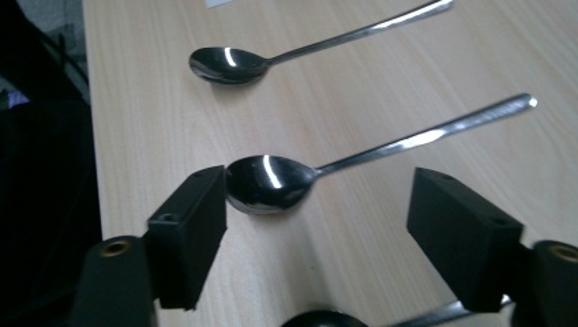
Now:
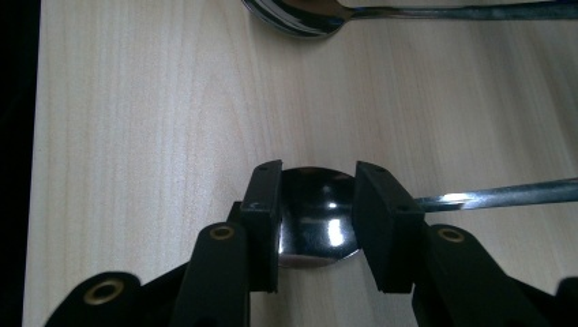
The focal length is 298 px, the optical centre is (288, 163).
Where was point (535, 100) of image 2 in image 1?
[411, 75]
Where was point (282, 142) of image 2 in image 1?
[243, 150]
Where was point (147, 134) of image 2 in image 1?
[161, 168]
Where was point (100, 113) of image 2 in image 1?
[132, 164]
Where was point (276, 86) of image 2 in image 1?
[233, 118]
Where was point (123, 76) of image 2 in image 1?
[142, 139]
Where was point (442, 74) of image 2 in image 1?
[341, 78]
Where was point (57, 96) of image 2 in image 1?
[107, 161]
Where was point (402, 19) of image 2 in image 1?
[306, 54]
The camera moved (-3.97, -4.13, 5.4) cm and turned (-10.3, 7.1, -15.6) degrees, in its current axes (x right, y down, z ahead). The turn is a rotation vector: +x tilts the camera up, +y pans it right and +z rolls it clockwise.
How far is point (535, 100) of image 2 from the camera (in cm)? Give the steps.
Same point in image 1: (411, 75)
Lens distortion: small
With the camera's turn undone = (411, 75) rotated by (10.3, -7.1, 15.6) degrees = (402, 52)
Shift in x = 402 - 535 = -133 px
Pixels from centre = 402 - 288 = 114 px
Depth = (focal length * move right - pixels from centre * move ahead) / shift = (298 * (-3.97) - 114 * 5.4) / (-133) = (-1183.06 - 615.6) / (-133) = -1798.66 / (-133) = 13.5 cm
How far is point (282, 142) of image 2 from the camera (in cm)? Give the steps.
Same point in image 1: (243, 150)
Lens distortion: small
With the camera's turn undone = (243, 150) rotated by (10.3, -7.1, 15.6) degrees = (216, 77)
Shift in x = 216 - 282 = -66 px
Pixels from centre = 216 - 288 = -72 px
Depth = (focal length * move right - pixels from centre * move ahead) / shift = (298 * (-3.97) - (-72) * 5.4) / (-66) = (-1183.06 - (-388.8)) / (-66) = -794.26 / (-66) = 12.0 cm
